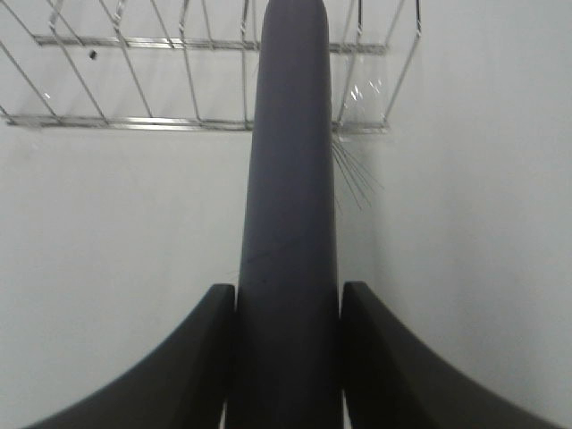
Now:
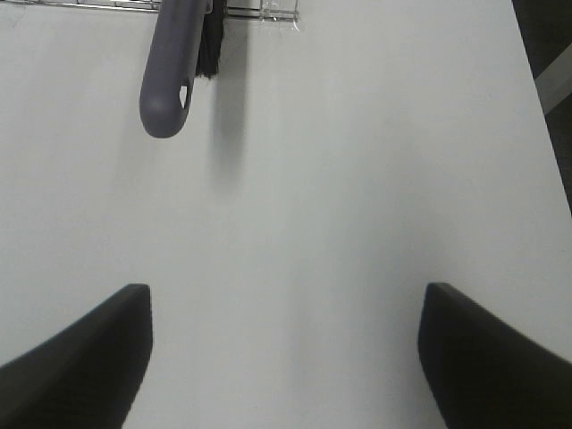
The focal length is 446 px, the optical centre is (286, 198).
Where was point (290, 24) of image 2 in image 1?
[375, 136]
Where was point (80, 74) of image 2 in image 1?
[112, 224]
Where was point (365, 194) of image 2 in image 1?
hidden
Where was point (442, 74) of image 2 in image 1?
out of view
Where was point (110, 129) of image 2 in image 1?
[149, 305]
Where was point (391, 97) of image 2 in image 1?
[520, 243]
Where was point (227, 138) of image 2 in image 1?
hidden
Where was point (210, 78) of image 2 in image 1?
hidden
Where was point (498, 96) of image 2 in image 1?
out of view
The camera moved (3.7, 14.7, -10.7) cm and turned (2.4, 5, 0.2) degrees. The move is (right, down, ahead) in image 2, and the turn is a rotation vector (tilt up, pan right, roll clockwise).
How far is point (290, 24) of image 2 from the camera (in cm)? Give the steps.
Same point in image 1: (375, 136)
Lens distortion: small
Without the rotation = (375, 136) rotated by (-2.4, -5, -0.2) degrees = (335, 155)
Disparity in y = 155 - 24 = 131 px
Pixels from centre = 155 - 198 = -43 px
Depth = (focal length * move down - pixels from centre * move ahead) / disparity = (446 * 14.7 - (-43) * (-10.7)) / 131 = (6556.2 - 460.1) / 131 = 6096.1 / 131 = 46.5 cm
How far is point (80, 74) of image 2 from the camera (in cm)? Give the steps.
Same point in image 1: (112, 224)
Lens distortion: small
Without the rotation = (112, 224) rotated by (-2.4, -5, -0.2) degrees = (65, 245)
Disparity in y = 245 - 74 = 171 px
Pixels from centre = 245 - 198 = 47 px
Depth = (focal length * move down - pixels from centre * move ahead) / disparity = (446 * 14.7 - 47 * (-10.7)) / 171 = (6556.2 - (-502.9)) / 171 = 7059.1 / 171 = 41.3 cm
